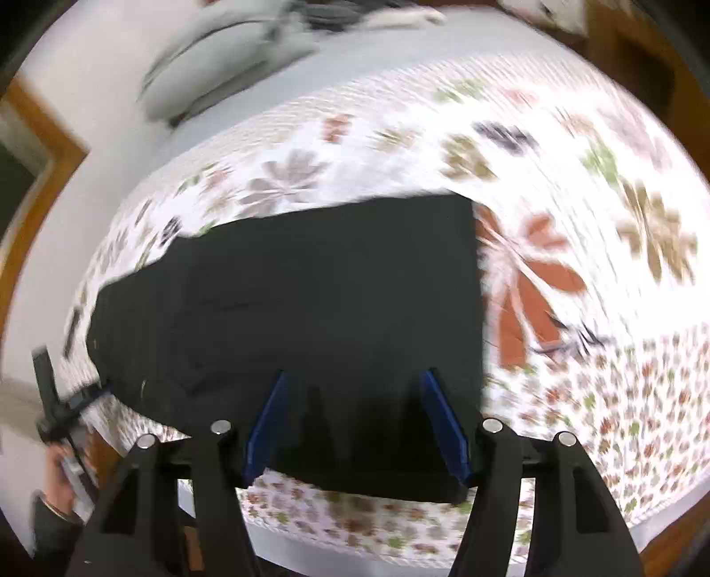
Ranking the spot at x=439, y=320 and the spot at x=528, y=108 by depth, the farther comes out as the spot at x=528, y=108.
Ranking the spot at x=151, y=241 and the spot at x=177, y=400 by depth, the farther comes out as the spot at x=151, y=241.
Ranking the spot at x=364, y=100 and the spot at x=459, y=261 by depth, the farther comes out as the spot at x=364, y=100.
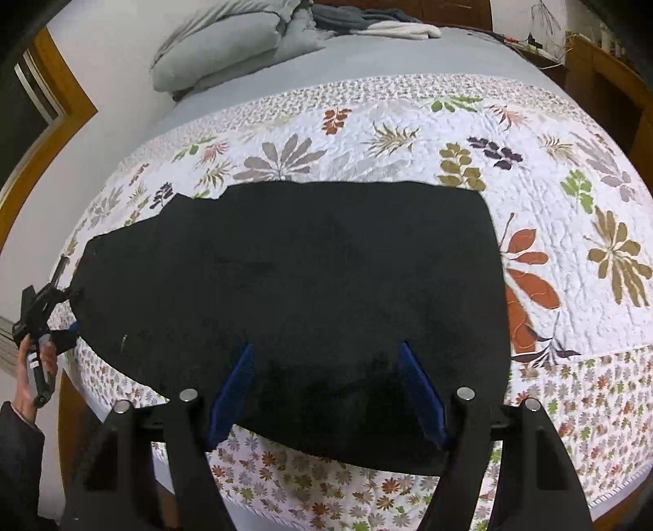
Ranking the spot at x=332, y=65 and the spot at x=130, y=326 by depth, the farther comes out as the spot at x=332, y=65.
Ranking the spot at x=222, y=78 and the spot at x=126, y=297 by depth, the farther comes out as the spot at x=222, y=78.
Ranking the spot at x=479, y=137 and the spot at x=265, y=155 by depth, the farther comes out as the spot at x=265, y=155.
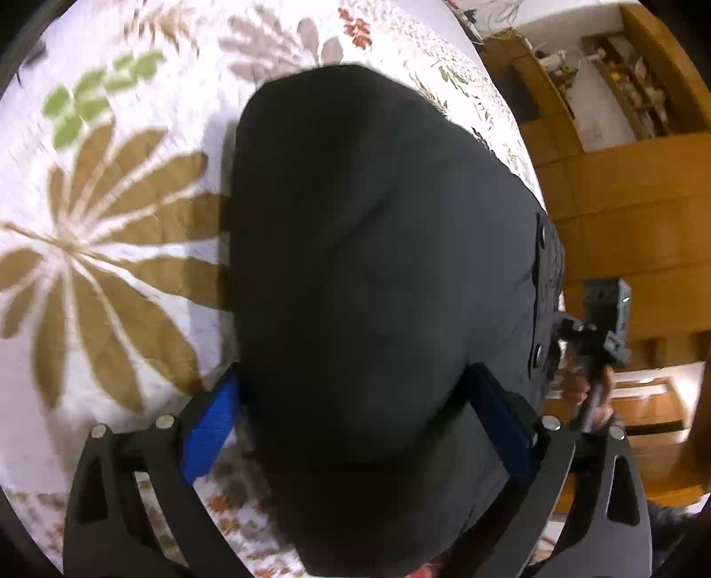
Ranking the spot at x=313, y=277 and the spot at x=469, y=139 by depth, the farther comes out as the spot at x=469, y=139.
